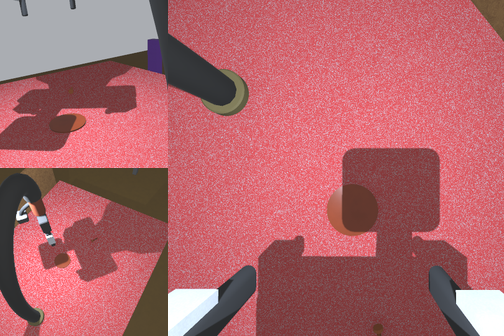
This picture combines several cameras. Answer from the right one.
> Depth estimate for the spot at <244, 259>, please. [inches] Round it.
18
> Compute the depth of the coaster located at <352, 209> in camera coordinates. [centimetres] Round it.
42
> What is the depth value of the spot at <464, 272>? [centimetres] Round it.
39
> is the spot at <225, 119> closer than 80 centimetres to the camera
Yep.
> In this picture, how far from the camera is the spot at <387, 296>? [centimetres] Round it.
41
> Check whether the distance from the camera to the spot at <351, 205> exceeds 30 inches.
Nope.
